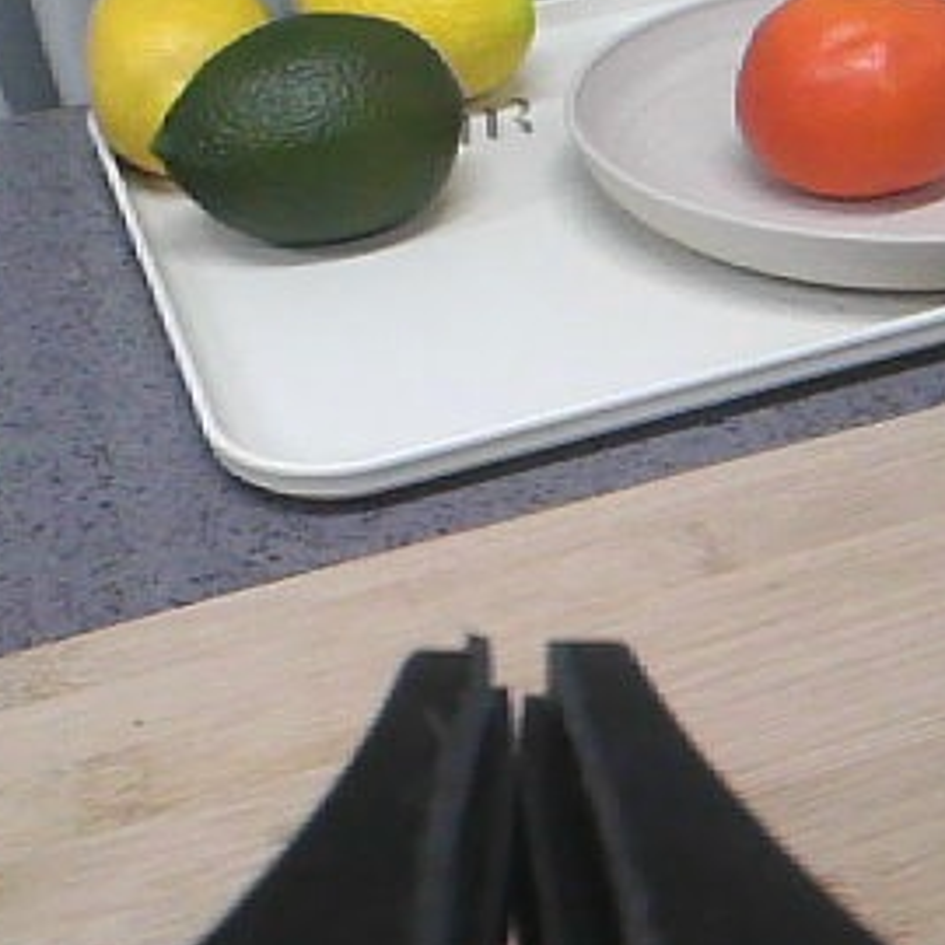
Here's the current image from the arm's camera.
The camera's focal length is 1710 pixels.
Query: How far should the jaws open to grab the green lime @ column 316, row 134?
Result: Roughly 8.3 cm
